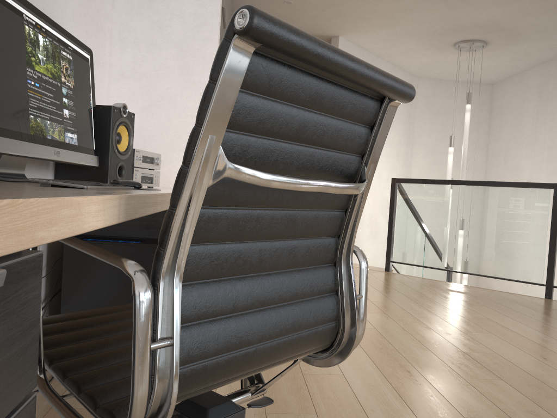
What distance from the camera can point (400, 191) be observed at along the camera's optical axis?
5.09m

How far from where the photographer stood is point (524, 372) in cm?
227

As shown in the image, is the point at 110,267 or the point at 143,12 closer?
the point at 110,267

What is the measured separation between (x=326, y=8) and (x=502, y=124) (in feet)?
12.4

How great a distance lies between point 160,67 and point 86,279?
137cm

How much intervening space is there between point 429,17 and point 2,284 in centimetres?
546

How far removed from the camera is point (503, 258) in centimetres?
443

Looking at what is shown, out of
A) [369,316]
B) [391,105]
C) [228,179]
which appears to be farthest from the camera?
[369,316]

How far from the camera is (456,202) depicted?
4.71m

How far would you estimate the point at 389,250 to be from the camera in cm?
514

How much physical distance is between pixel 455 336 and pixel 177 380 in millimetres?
2515

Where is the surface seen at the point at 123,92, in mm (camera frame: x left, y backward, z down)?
(882, -2740, -660)

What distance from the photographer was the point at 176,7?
2747 mm

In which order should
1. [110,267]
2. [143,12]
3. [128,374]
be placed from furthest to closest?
[143,12] > [110,267] > [128,374]

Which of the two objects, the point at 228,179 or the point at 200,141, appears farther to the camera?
the point at 228,179

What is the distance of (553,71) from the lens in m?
6.18

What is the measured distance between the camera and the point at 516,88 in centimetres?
698

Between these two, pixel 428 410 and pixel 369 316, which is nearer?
pixel 428 410

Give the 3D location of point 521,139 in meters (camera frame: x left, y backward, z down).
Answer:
(-3.42, -6.79, -0.98)

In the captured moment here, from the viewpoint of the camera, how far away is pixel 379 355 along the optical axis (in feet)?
7.78

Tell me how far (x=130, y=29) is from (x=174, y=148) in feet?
2.34

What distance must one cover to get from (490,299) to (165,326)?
3904 mm

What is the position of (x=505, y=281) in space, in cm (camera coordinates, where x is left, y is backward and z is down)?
(-328, -696, 105)
